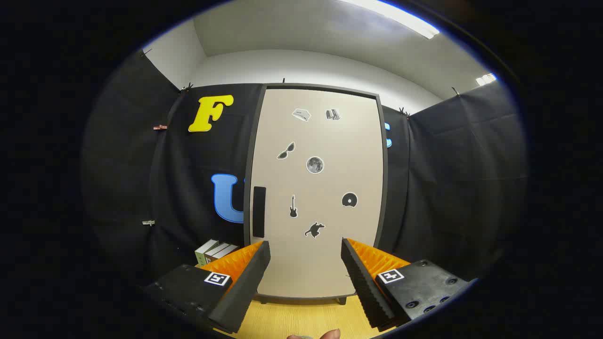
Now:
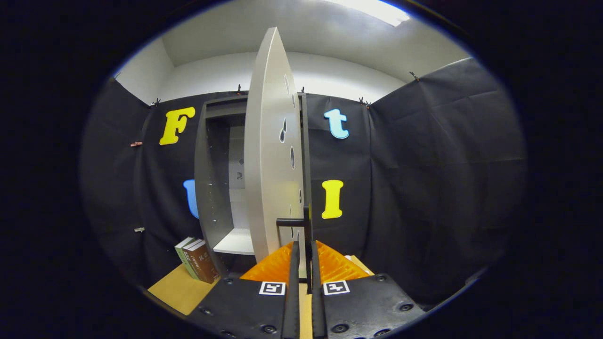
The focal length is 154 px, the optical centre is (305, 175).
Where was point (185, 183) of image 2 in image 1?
[214, 177]
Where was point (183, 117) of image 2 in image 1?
[220, 104]
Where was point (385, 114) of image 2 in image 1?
[426, 127]
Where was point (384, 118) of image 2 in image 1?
[425, 131]
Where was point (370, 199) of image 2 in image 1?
[403, 211]
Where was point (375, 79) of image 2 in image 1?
[411, 91]
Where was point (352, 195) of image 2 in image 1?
[387, 205]
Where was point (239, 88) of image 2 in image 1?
[284, 81]
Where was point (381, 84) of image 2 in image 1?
[417, 97]
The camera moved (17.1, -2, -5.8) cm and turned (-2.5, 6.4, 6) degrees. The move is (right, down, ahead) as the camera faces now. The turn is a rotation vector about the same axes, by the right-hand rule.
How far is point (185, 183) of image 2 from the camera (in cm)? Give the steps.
Match in image 1: (214, 177)
Lens distortion: too large to triangulate
Depth by eye ≈ 78.9 cm
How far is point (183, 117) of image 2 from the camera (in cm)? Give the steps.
Match in image 1: (220, 104)
Lens distortion: too large to triangulate
Depth by eye ≈ 79.4 cm
